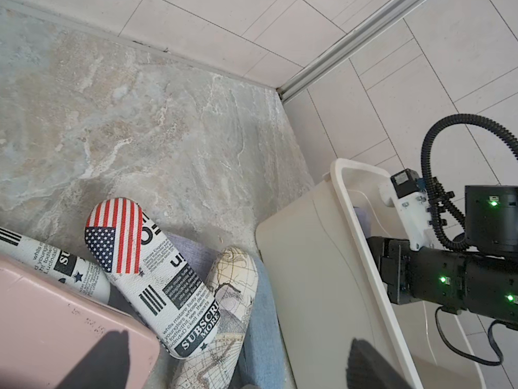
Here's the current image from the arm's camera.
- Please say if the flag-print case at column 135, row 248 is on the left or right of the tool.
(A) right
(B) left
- (B)
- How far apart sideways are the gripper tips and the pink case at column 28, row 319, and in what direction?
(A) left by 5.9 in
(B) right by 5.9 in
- (A)
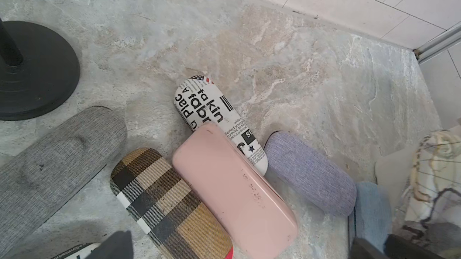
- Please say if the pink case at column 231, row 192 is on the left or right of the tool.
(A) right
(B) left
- (B)
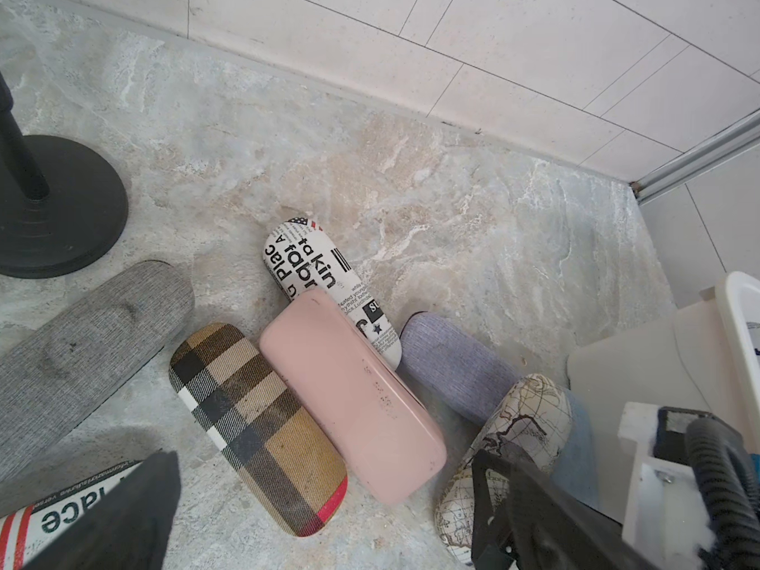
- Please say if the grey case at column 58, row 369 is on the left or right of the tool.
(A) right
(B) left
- (B)
